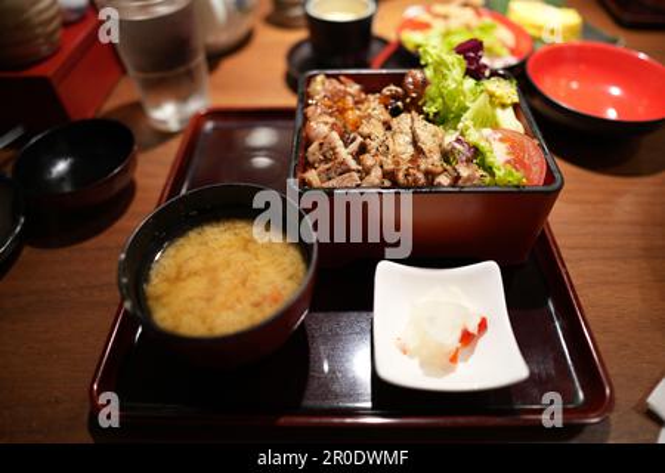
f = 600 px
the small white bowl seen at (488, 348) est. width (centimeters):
10.2
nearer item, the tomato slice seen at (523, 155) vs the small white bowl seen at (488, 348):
small white bowl
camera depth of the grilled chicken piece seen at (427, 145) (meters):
0.429
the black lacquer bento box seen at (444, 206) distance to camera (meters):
0.390
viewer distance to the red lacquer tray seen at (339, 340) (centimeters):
38.8
